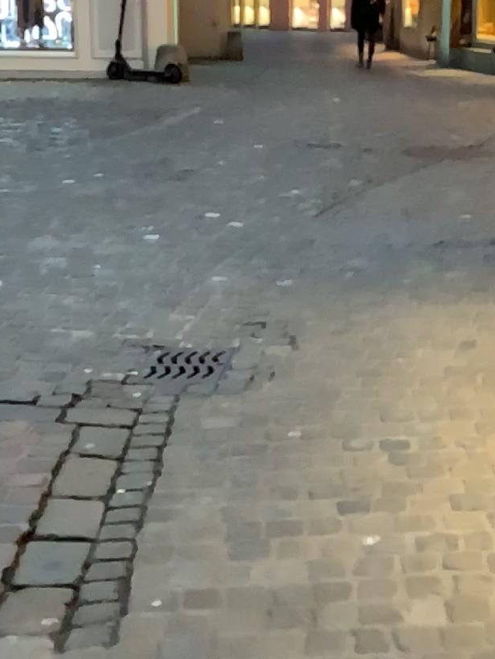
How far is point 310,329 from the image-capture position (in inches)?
180

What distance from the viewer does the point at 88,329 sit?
4.62 m

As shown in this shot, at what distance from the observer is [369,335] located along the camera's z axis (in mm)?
4479

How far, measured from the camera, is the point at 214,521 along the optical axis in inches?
121

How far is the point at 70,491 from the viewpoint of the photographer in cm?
326

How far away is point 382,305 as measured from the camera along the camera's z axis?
15.9 ft

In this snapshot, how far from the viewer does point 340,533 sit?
9.75ft

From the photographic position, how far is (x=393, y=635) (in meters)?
2.50
